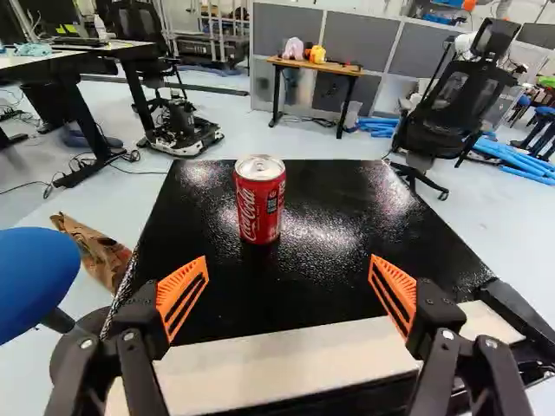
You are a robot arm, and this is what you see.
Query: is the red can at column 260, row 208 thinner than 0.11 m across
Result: yes
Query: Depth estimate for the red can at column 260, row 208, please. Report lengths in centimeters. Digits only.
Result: 23.3
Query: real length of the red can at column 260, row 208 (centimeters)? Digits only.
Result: 11.4
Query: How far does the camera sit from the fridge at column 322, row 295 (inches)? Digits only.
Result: 9.3
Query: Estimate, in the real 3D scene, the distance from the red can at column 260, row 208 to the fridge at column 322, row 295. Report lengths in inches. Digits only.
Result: 4.8
